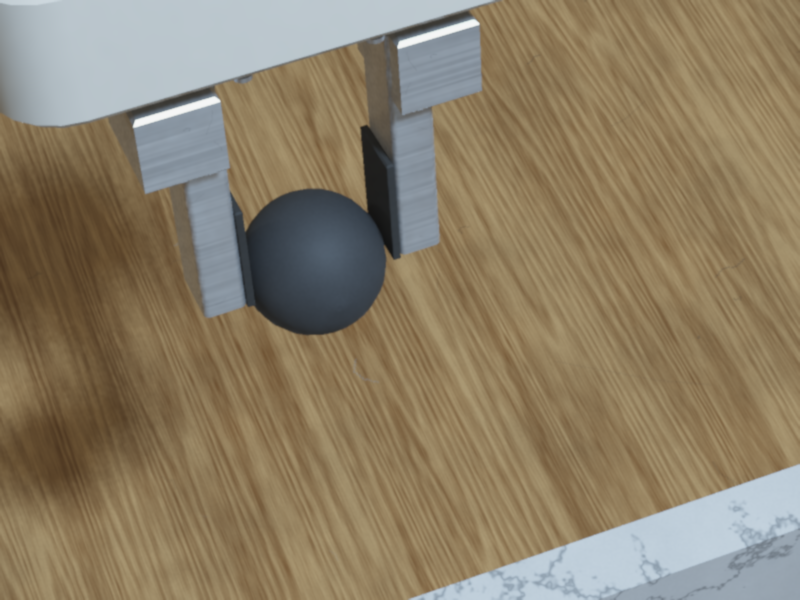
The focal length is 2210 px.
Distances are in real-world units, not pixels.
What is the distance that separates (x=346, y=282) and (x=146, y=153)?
0.247 feet

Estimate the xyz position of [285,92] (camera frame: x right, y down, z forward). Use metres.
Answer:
(-0.052, -0.094, 0.995)

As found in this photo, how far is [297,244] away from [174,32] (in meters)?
0.091

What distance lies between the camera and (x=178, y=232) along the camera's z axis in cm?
57.9

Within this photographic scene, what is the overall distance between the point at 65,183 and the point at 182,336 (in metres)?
0.097

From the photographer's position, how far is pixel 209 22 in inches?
19.92

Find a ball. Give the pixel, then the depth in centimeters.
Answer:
(315, 261), 57.8 centimeters

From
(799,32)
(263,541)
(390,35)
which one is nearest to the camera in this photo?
(390,35)

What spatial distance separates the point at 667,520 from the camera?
26.18 inches

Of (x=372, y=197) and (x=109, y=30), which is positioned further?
(x=372, y=197)

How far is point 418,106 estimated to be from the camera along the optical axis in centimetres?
55.6

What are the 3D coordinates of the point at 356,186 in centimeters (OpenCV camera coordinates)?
(-1.9, -5.0, 96.4)

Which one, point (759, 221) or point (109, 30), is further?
point (759, 221)

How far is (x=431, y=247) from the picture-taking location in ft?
3.104

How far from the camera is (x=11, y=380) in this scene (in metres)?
0.900

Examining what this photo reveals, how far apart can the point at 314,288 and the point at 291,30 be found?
8.7 cm

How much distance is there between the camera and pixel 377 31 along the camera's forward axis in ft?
1.729

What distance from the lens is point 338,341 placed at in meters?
0.916
